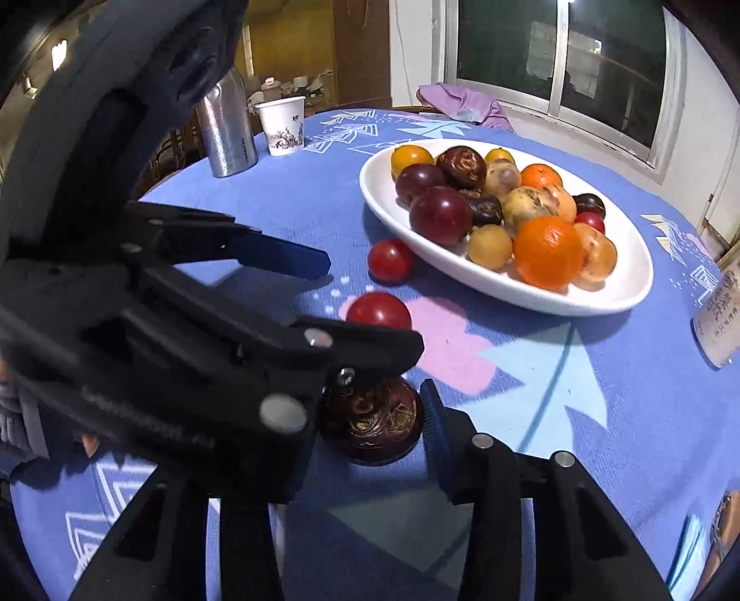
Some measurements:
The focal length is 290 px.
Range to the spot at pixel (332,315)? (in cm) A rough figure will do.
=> Around 16 cm
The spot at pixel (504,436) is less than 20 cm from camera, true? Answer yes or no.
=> Yes
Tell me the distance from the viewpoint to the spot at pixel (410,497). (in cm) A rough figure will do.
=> Around 10 cm
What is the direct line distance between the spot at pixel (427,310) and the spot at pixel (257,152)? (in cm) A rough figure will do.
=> Around 40 cm
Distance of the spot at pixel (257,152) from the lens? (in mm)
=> Around 376 mm
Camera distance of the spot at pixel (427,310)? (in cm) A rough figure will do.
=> Around 16 cm
